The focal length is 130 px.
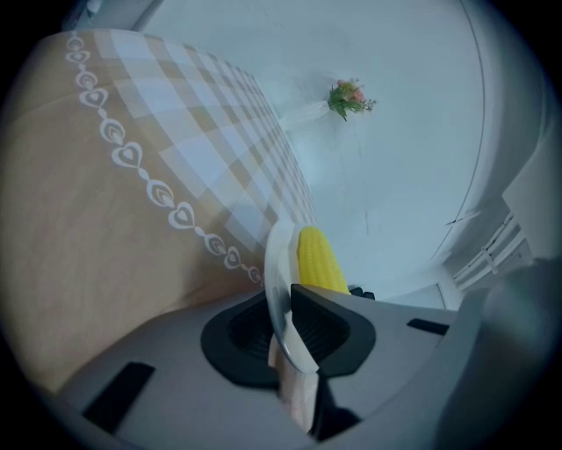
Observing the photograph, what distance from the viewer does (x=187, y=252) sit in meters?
0.06

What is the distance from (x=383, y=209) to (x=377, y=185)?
7.50 inches

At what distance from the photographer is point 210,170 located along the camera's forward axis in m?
0.09

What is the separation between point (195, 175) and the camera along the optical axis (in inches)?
3.13

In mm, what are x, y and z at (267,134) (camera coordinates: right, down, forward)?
(-33, -198, 270)

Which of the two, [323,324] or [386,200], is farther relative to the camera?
[386,200]

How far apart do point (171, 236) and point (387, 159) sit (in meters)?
0.82

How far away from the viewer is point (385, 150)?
50.5cm

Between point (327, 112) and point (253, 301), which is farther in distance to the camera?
point (327, 112)

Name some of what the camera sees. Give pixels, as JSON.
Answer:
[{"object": "corn", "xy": [318, 261]}]

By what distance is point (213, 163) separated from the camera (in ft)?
0.32

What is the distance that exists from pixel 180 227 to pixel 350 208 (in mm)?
850

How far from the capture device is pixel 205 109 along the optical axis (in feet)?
0.33

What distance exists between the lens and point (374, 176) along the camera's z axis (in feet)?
1.98

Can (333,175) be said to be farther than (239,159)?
Yes

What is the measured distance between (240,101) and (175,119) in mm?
182

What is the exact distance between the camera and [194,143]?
3.26 inches

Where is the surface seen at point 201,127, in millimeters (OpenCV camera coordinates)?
(-71, -84, 92)
